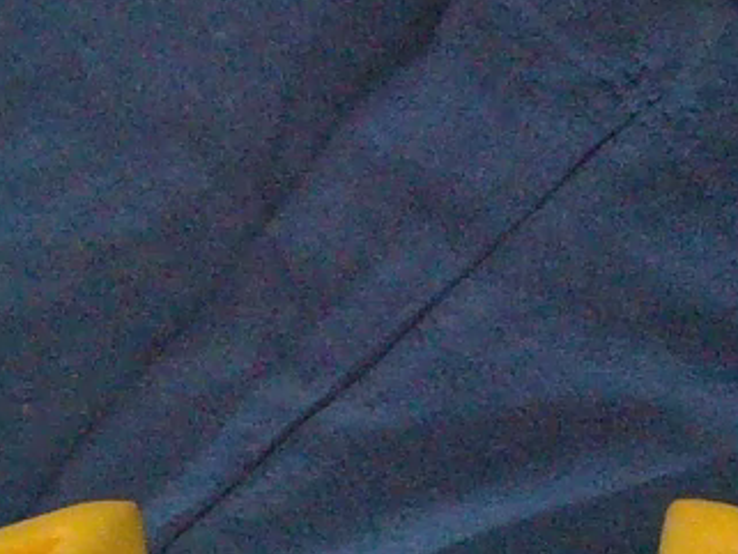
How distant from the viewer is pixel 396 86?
15.5 centimetres

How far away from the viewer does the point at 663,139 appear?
0.469 feet

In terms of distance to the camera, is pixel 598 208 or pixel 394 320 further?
pixel 394 320

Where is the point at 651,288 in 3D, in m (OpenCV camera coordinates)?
(0.048, 0.002, 0.152)

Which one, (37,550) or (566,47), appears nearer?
(37,550)

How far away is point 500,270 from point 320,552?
7.7 cm

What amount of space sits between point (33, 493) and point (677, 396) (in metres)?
0.150

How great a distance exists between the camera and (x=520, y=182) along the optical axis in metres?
0.154

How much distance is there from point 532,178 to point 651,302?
0.097 feet

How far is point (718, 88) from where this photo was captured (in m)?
0.138

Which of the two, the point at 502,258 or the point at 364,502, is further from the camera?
the point at 364,502

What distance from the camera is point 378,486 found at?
18.5 centimetres

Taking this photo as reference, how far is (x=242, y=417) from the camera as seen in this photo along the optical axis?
0.191 m

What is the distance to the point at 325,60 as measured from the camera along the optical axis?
158mm

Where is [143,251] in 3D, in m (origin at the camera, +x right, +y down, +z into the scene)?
(-0.046, -0.005, 0.186)

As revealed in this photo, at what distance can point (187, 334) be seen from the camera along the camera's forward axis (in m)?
0.189

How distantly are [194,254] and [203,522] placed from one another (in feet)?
0.207

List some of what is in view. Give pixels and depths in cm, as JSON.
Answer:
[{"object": "folded-over hem", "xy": [575, 120], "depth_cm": 14.7}]
